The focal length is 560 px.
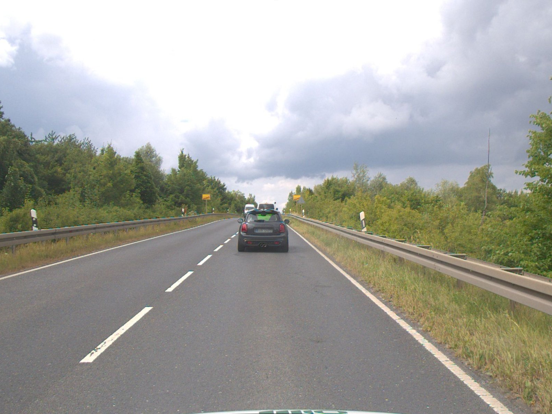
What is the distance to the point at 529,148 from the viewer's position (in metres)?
10.8

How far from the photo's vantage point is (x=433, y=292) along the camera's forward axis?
858 cm

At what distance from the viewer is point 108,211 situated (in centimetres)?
3502

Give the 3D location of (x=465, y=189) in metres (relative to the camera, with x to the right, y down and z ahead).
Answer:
(20.65, -1.78, 60.66)

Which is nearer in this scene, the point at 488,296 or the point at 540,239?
the point at 488,296

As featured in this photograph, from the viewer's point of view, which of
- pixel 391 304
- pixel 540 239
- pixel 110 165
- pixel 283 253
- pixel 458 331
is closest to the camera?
pixel 458 331

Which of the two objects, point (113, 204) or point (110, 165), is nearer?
point (113, 204)

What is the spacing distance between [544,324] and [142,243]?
727 inches

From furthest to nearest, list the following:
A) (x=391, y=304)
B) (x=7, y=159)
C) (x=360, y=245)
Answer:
(x=7, y=159) → (x=360, y=245) → (x=391, y=304)

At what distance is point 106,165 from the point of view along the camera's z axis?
120 feet

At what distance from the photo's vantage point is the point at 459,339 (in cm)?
618

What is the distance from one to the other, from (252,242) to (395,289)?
30.2 feet

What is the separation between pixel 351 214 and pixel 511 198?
22365mm

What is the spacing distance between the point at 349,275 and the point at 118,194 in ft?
92.6

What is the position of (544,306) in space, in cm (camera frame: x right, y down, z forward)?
(269, 95, 559)

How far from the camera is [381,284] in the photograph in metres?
10.4

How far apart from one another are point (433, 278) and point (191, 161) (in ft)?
219

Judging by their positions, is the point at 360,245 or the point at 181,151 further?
the point at 181,151

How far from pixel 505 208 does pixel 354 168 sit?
59788mm

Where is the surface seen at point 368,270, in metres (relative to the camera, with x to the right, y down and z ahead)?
(2.04, 1.33, 12.27)

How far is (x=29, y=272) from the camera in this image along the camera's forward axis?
492 inches

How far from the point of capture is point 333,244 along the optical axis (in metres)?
20.1

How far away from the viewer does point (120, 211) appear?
34501mm
